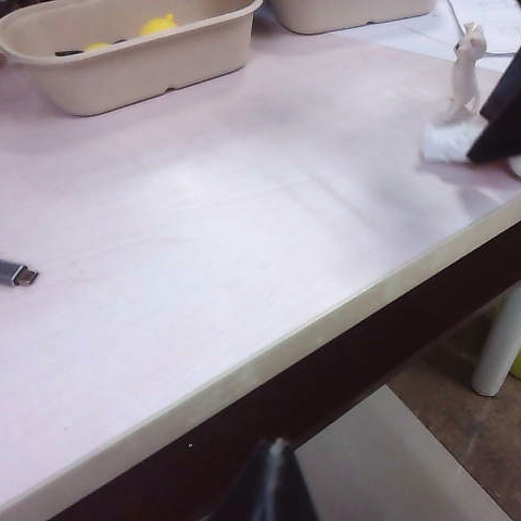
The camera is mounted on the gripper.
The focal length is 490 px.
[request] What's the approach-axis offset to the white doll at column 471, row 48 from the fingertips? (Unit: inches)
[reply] 10.7
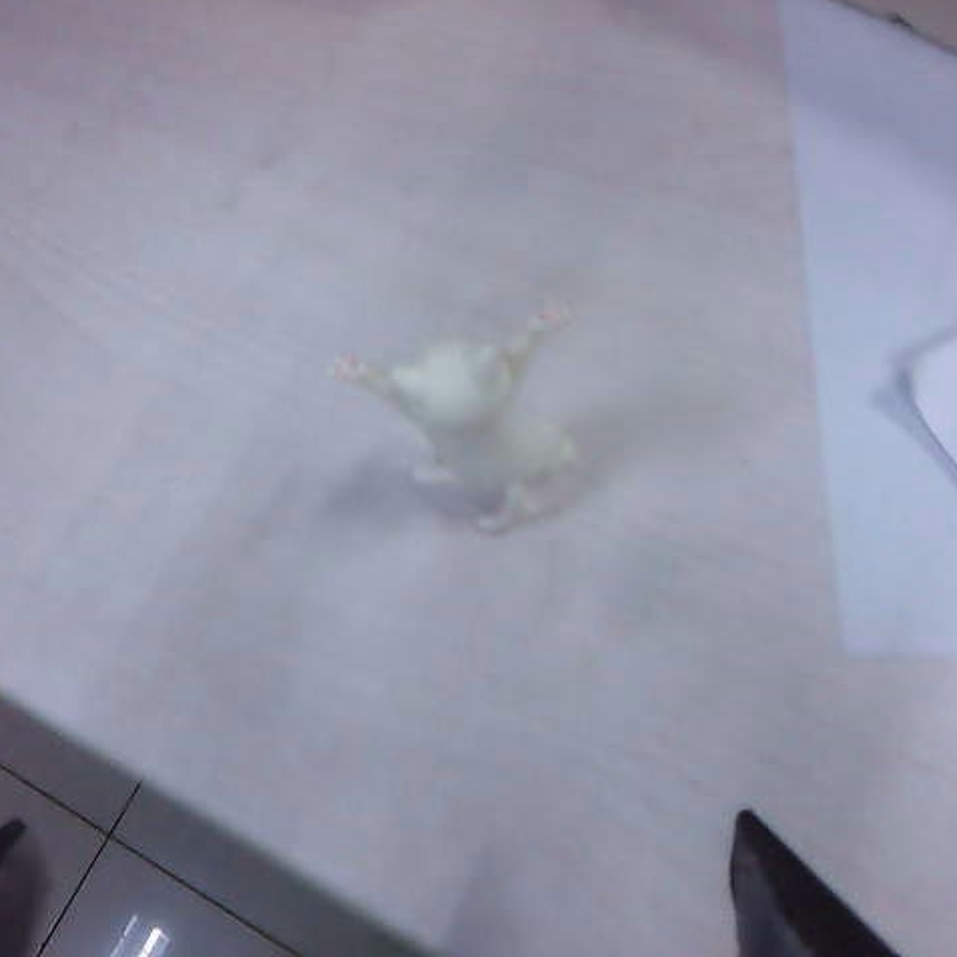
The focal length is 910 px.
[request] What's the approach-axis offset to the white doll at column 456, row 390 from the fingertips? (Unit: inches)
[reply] 3.2
